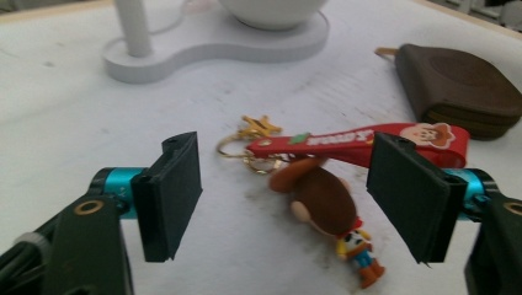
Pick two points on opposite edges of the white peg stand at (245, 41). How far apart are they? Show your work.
True size ≈ 21.2 cm
Opposite edges: (110, 41), (325, 41)
Size in pixels = 325 − 110 = 215 px
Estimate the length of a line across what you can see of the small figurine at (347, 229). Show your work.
True size ≈ 7.0 cm
Opposite edges: (289, 163), (383, 269)
Size in pixels = √((383 − 289)² + (269 − 163)²) = 142 px
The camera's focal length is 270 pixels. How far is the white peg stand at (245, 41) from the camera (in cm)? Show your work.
Distance from the camera = focal length × true size / size in pixels = 270 × 21.2 / 215 = 26.6 cm
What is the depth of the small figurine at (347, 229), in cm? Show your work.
Distance from the camera = focal length × true size / size in pixels = 270 × 7.0 / 142 = 13.3 cm
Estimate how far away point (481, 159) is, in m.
0.20
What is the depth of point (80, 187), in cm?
14.7
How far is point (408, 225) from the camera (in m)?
0.08
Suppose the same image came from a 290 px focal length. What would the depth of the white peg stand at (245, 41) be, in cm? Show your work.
Distance from the camera = focal length × true size / size in pixels = 290 × 21.2 / 215 = 28.6 cm
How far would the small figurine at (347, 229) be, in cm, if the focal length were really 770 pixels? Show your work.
Distance from the camera = focal length × true size / size in pixels = 770 × 7.0 / 142 = 38.0 cm
